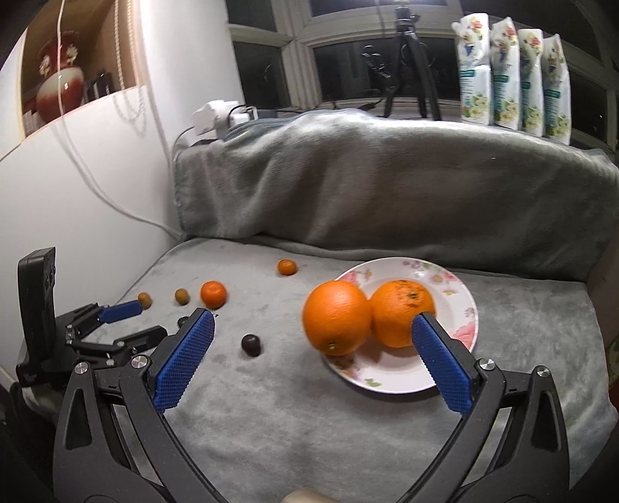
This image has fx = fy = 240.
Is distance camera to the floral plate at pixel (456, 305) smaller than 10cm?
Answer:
Nope.
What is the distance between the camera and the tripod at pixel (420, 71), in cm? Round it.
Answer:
25cm.
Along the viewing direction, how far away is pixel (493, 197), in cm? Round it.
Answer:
23cm.
